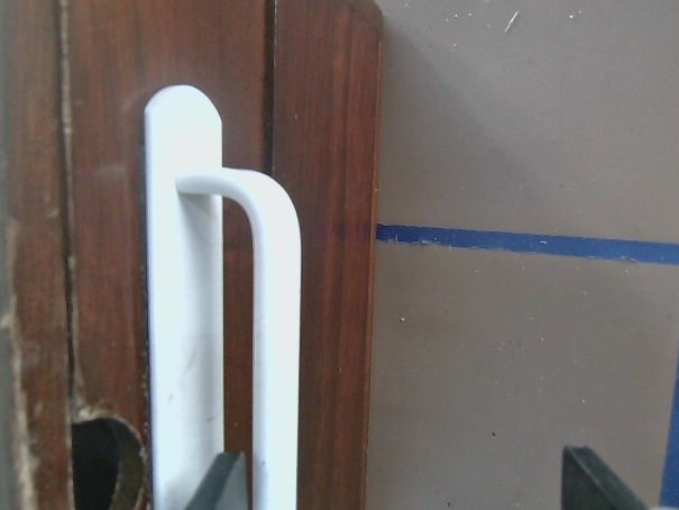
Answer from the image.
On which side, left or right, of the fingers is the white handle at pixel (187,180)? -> Left.
